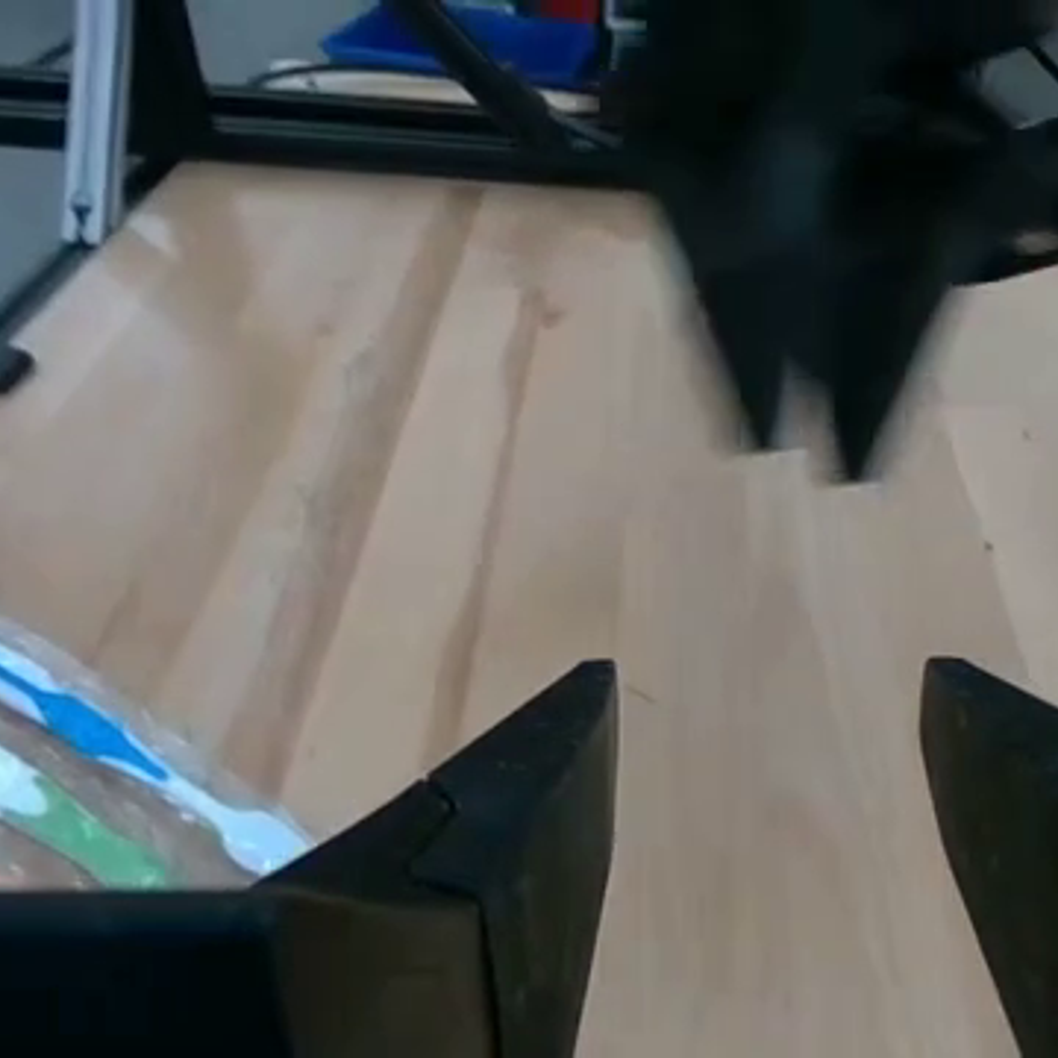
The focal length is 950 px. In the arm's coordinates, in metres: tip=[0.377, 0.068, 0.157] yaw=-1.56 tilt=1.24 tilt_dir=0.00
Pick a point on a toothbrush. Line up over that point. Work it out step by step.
Toothbrush: pixel (263, 839)
Spot straight below the gripper: below the image
Error right in the image: about -0.116 m
Error up in the image: about 0.070 m
Image right, in the arm's axes = (cos(yaw), sin(yaw)) = (cos(-1.56), sin(-1.56)) = (0.011, -1.000)
Image up, in the arm's axes = (-sin(yaw), cos(yaw)) = (1.000, 0.011)
Move = error right * image right + error up * image up = -0.116 * (0.011, -1.000) + 0.070 * (1.000, 0.011) = (0.069, 0.117) m
Goal = tip + move = (0.377, 0.068) + (0.069, 0.117) = (0.446, 0.185) m
Length of the move = sqrt(0.069^2 + 0.117^2) = 0.136 m
Lined up to begin with (within 0.02 m)? 0.136 >= 0.02, so no
